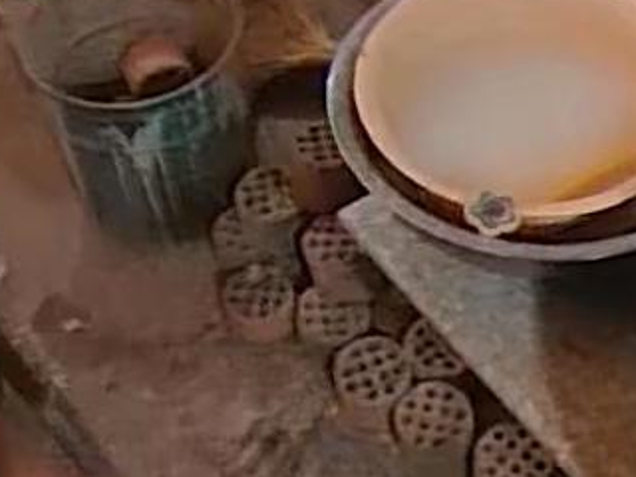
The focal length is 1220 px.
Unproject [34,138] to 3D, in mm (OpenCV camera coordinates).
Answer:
(-483, -172, 2114)

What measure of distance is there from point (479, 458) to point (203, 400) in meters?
0.397

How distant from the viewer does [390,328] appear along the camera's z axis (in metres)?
1.585

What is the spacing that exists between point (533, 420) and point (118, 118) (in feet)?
2.817

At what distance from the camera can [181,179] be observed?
171.5cm

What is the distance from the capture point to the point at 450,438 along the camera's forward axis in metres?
1.534

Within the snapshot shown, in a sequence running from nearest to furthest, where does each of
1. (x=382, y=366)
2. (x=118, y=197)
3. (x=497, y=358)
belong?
(x=497, y=358)
(x=382, y=366)
(x=118, y=197)

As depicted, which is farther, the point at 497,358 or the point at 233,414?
the point at 233,414

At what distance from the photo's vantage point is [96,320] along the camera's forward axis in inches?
68.46

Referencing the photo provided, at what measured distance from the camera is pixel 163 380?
1.696m

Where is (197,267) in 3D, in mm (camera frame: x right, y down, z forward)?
(-168, 40, 1720)

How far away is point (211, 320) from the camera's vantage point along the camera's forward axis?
5.564 feet

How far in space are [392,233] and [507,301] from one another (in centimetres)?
11.8

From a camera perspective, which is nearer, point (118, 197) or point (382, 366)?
point (382, 366)

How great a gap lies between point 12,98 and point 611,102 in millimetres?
1371

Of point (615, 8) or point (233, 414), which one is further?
point (233, 414)

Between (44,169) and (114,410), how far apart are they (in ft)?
1.859

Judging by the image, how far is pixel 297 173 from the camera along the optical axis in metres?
1.631

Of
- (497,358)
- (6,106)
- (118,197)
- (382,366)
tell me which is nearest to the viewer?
(497,358)

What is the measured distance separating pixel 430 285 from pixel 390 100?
0.165m

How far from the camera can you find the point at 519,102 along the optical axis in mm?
1006

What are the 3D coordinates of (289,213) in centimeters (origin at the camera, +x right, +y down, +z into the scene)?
(-3.9, -3.3, 165.1)

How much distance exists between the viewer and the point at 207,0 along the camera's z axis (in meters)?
1.753
